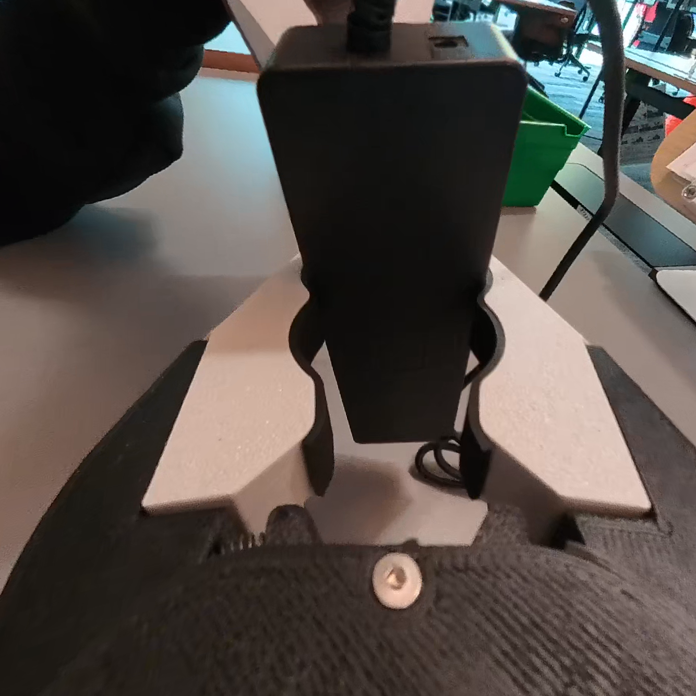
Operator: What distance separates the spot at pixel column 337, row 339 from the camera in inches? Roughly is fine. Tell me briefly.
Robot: The depth of the spot at pixel column 337, row 339 is 5 inches.
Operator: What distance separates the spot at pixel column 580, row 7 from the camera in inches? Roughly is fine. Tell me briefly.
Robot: The depth of the spot at pixel column 580, row 7 is 113 inches.
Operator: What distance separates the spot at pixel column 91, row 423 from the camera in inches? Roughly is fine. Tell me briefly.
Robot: The depth of the spot at pixel column 91, row 423 is 9 inches.
